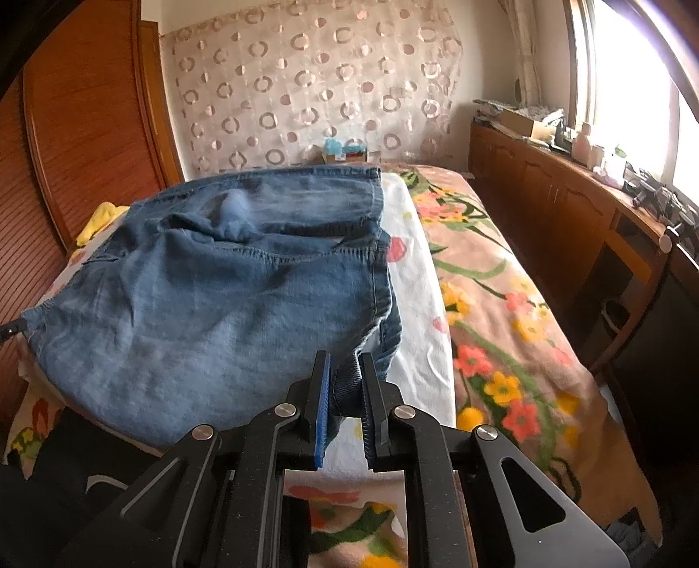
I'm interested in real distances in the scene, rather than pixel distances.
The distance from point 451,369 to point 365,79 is 209.8 centimeters.
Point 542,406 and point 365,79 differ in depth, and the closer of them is point 542,406.
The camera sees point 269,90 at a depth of 158.0 centimeters.
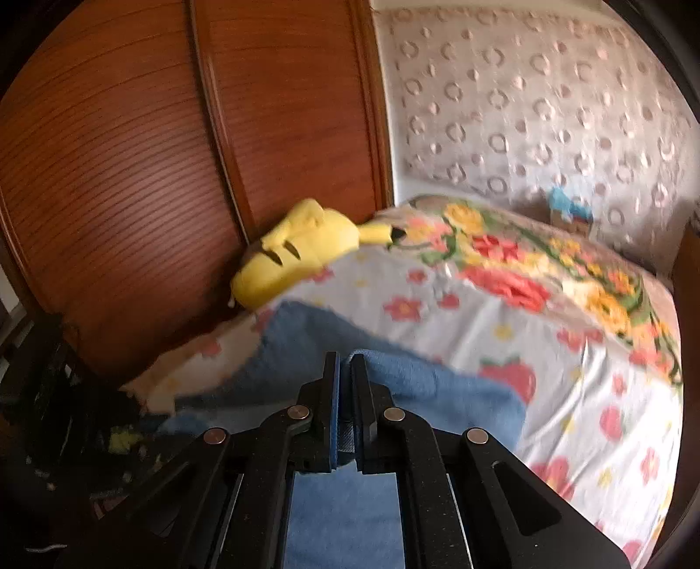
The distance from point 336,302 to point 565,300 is 58.5 centimeters.
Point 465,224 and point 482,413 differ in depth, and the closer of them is point 482,413.
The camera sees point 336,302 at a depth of 40.2 centimeters.
